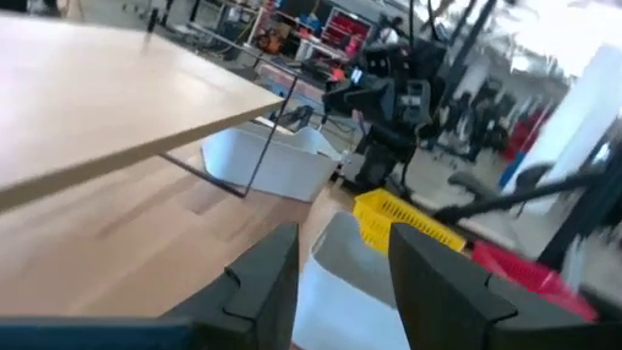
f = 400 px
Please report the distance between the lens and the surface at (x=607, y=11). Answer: about 3.543 meters
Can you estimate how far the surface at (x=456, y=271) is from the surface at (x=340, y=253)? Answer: about 0.382 meters
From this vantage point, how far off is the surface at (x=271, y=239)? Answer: about 0.092 meters
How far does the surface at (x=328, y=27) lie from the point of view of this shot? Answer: about 4.171 meters
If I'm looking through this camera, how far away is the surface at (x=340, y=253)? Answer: about 0.451 meters
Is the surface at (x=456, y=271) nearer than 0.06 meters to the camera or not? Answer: no
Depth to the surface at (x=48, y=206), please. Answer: about 0.364 meters
